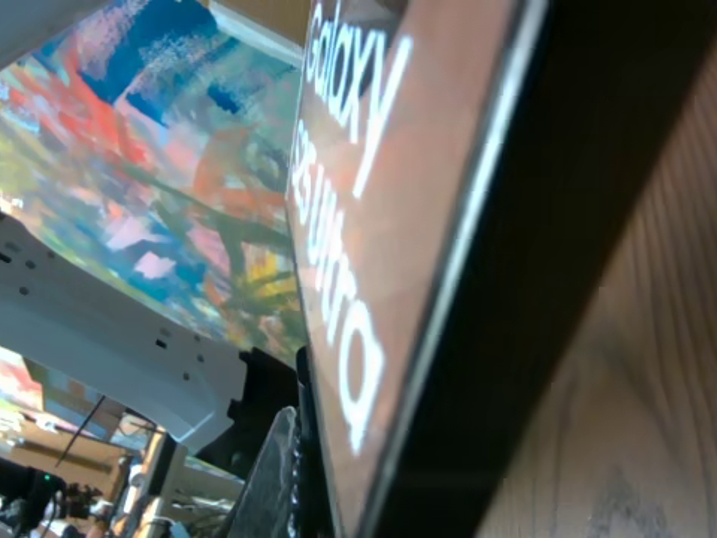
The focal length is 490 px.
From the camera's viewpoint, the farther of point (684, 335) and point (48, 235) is point (48, 235).
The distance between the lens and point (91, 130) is 0.92m.
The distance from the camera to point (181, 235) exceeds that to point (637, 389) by 0.90m.
